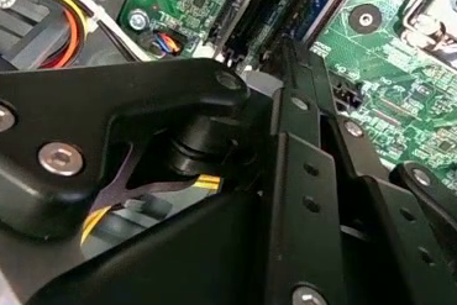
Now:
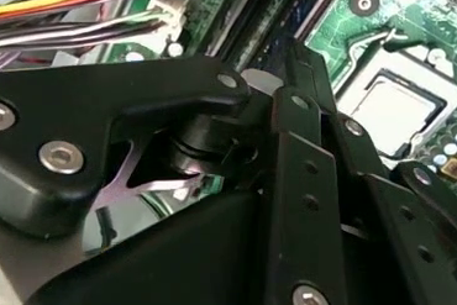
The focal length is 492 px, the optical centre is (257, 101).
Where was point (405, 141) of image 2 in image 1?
out of view
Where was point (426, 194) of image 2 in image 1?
on the gripper
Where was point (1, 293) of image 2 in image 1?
on the gripper
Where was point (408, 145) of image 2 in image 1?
out of view
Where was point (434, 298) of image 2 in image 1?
on the gripper
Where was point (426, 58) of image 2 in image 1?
out of view
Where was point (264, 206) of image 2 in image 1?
on the gripper
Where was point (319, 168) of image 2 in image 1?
on the gripper
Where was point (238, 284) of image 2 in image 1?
on the gripper
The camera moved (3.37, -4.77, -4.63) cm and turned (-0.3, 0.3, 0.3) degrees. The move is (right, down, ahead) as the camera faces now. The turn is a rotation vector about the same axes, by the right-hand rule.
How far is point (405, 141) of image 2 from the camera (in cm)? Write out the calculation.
In image 1: out of view, so can't triangulate
Depth ≈ 22.1 cm
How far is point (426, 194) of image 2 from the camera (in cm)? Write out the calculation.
In image 1: it moves with the camera, so can't triangulate
Depth ≈ 11.7 cm
